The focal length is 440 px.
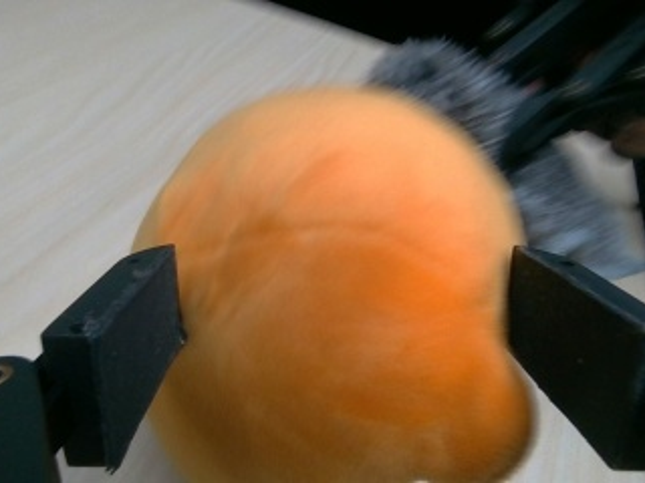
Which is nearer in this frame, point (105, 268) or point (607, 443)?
point (607, 443)

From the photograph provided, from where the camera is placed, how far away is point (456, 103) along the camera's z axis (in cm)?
15.7

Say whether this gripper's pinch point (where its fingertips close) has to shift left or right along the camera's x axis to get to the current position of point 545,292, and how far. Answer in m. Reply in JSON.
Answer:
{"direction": "right", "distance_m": 0.036}

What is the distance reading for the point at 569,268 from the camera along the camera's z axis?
0.080m

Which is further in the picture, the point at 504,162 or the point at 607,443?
the point at 504,162

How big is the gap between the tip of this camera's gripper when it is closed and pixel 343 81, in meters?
0.288

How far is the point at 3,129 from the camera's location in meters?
0.247

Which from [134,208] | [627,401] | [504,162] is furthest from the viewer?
[134,208]

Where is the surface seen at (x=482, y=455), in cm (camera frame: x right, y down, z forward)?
(2.8, 3.8, 7.9)

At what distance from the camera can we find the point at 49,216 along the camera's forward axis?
21.0 cm

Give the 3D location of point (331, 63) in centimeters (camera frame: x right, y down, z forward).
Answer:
(0.8, -15.7, 38.4)

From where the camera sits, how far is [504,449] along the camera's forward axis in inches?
3.12

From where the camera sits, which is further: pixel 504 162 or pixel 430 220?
pixel 504 162

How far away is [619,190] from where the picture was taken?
12.85 inches

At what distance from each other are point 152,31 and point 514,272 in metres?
0.384

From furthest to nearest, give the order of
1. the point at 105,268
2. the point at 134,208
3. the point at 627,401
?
the point at 134,208 > the point at 105,268 > the point at 627,401

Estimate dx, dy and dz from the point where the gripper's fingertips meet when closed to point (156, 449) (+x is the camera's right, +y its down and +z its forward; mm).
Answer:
(-61, 64, 33)

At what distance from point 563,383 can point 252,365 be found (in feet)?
0.180

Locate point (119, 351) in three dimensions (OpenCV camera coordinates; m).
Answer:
(-0.031, 0.017, 0.065)

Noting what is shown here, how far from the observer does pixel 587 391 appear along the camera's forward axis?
0.071m

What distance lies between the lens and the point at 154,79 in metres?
0.315

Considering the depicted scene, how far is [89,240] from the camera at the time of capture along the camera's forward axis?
0.205 m

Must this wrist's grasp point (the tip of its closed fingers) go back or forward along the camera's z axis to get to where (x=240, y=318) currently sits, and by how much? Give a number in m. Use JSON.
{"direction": "back", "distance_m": 0.031}

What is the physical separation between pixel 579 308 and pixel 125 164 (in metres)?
0.240

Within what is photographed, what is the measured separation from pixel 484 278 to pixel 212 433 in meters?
0.062

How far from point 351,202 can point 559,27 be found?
16.2cm

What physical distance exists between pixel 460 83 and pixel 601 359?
0.377ft
